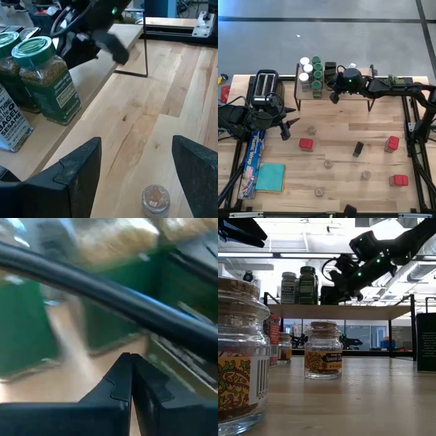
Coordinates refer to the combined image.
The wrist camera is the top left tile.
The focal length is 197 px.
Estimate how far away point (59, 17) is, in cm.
30.3
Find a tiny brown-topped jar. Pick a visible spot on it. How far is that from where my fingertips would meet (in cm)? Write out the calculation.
Where the fingertips would meet: pixel (135, 144), depth ≈ 11.0 cm
Tiny brown-topped jar: pixel (155, 200), depth ≈ 27.0 cm
Ahead = object depth - fingertip depth = 27.0 - 11.0 = 16.0 cm
Right of the fingertips ≈ 4.3 cm
Down from the fingertips ≈ 10.4 cm
Straight-line distance = √(ahead² + right² + down²) = √(16.0² + 4.3² + 10.4²) = 19.6 cm
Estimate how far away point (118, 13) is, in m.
0.299
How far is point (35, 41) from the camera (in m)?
0.212
